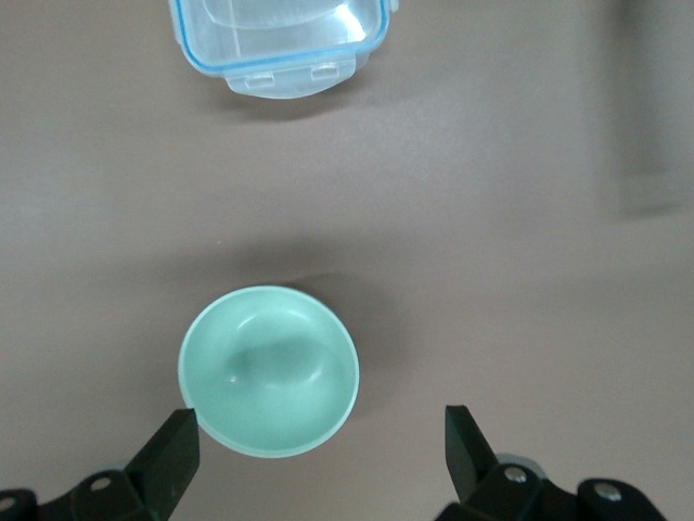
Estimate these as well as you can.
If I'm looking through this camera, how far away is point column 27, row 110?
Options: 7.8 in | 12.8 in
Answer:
12.8 in
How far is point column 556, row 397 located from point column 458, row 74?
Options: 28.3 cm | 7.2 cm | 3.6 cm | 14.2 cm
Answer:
28.3 cm
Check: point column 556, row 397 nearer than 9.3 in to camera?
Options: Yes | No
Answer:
No
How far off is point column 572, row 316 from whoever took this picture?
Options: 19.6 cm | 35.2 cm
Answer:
35.2 cm
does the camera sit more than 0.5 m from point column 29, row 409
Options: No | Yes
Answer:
No
